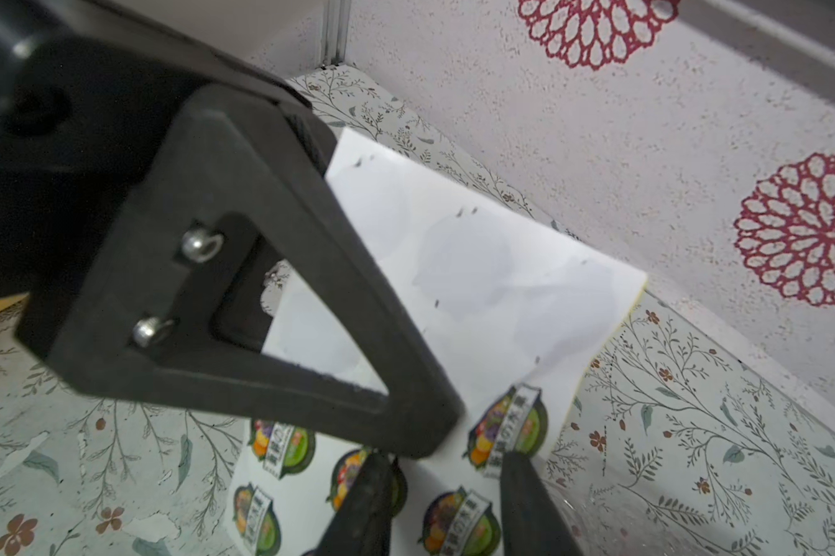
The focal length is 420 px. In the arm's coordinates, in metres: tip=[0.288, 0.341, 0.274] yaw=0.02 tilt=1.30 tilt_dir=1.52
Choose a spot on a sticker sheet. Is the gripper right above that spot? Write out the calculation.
Sticker sheet: pixel (515, 300)
Where the gripper would land: (443, 487)
Gap right in the image ≈ 0.006 m
Gap up in the image ≈ 0.023 m
Image right, in the arm's axes = (cos(yaw), sin(yaw)) = (cos(0.02), sin(0.02)) = (1.000, 0.020)
Image up, in the arm's axes = (-sin(yaw), cos(yaw)) = (-0.020, 1.000)
Move = gap right × image right + gap up × image up = 0.006 × (1.000, 0.020) + 0.023 × (-0.020, 1.000) = (0.006, 0.023) m
Goal = tip + move = (0.288, 0.341) + (0.006, 0.023) = (0.294, 0.364) m
Length of the move = √(0.006² + 0.023²) = 0.024 m
Lined up (within 0.02 m)? 0.024 ≥ 0.02, so no
